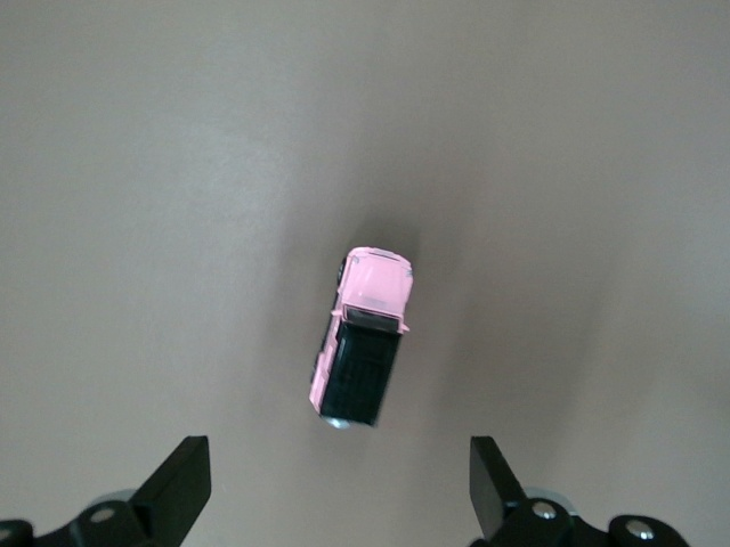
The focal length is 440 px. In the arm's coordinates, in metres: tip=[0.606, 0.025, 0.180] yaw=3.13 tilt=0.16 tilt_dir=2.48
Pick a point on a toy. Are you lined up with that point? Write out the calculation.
Toy: pixel (350, 375)
Going straight down, the gripper lands at: (324, 316)
Offset right in the image ≈ 0.015 m
Offset up in the image ≈ -0.029 m
Image right, in the arm's axes = (cos(yaw), sin(yaw)) = (cos(3.13), sin(3.13)) = (-1.000, 0.012)
Image up, in the arm's axes = (-sin(yaw), cos(yaw)) = (-0.012, -1.000)
Move = offset right * image right + offset up * image up = 0.015 * (-1.000, 0.012) + (-0.029) * (-0.012, -1.000) = (-0.015, 0.029) m
Goal = tip + move = (0.606, 0.025) + (-0.015, 0.029) = (0.591, 0.054) m
Length of the move = sqrt((-0.015)^2 + 0.029^2) = 0.033 m
Lined up (within 0.02 m)? 0.033 >= 0.02, so no
